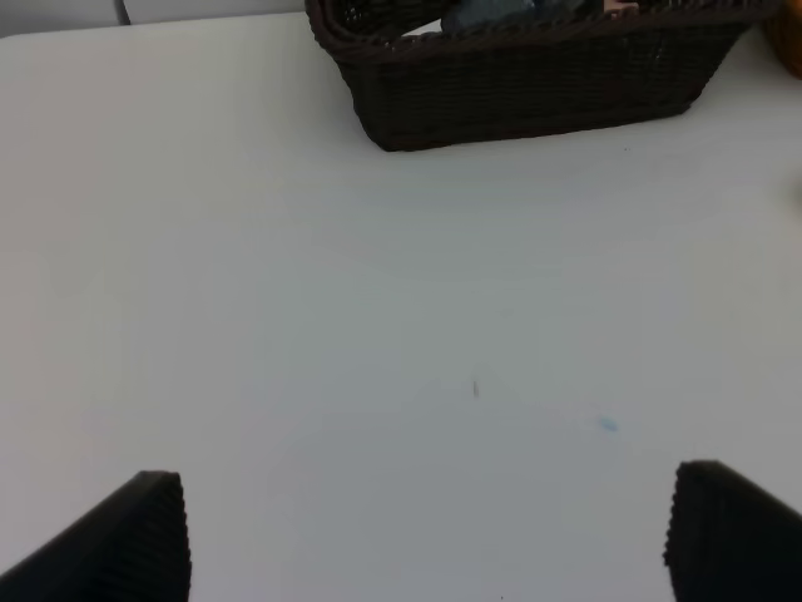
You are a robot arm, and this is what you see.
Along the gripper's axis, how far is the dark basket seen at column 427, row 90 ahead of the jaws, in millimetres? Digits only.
359
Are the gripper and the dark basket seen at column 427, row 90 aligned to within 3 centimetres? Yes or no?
Yes.
